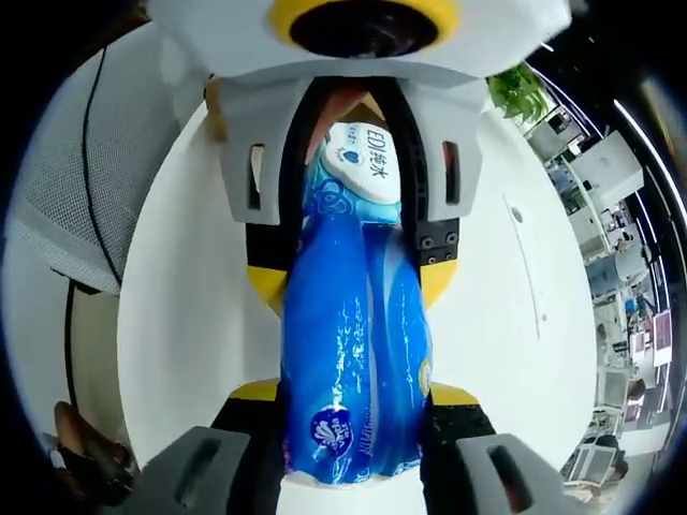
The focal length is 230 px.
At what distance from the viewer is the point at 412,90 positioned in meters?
0.055

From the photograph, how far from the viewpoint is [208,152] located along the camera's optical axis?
19.8 cm

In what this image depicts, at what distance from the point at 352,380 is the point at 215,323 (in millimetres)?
138

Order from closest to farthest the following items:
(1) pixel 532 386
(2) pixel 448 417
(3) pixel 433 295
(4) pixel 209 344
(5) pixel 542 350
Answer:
(2) pixel 448 417, (3) pixel 433 295, (4) pixel 209 344, (1) pixel 532 386, (5) pixel 542 350

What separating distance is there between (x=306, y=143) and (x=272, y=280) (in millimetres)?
65

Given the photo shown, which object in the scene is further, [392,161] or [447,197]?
[392,161]

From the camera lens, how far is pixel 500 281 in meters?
0.279

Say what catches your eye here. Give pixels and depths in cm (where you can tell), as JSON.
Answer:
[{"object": "mesh chair", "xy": [118, 161]}, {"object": "green plant", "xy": [521, 91]}, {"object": "table", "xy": [183, 311], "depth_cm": 14.9}]

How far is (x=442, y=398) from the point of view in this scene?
80mm

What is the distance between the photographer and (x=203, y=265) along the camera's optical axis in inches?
6.53

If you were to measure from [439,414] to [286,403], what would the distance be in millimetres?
59

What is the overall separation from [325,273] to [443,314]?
7.07 inches

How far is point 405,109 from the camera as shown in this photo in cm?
6.2

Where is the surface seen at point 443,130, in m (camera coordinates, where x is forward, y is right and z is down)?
(0.064, 0.032, -0.053)

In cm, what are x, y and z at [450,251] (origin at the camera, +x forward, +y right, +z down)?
(9.8, 4.5, -1.2)

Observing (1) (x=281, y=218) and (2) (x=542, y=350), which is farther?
(2) (x=542, y=350)

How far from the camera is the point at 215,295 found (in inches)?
6.41

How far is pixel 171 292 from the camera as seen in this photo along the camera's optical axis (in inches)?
5.86
